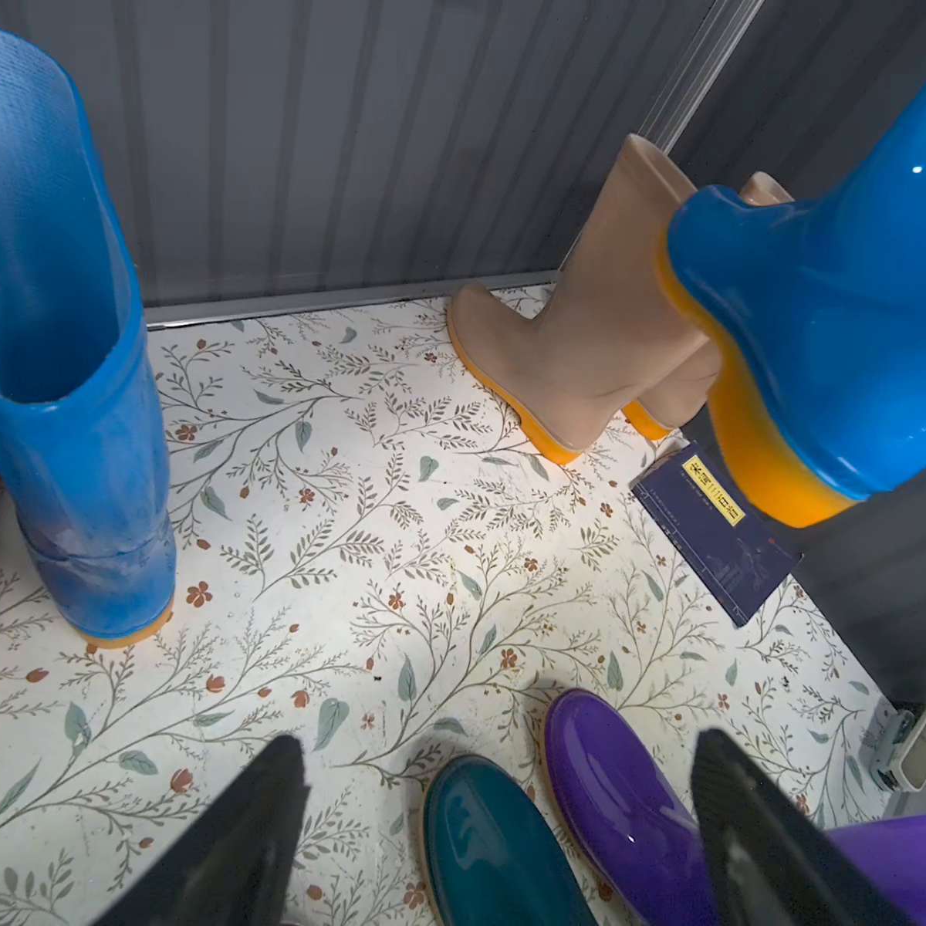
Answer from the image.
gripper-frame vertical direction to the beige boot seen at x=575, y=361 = down
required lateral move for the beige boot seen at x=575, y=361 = right
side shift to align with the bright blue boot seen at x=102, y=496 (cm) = 14 to the left
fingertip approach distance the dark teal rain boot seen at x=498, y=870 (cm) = 11
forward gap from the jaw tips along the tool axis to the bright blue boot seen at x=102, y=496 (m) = 0.09
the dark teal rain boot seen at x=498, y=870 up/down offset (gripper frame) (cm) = 26 down
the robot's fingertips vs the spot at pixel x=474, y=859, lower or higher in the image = higher
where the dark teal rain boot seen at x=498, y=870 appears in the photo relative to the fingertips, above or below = below
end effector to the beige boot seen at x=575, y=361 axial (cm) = 43
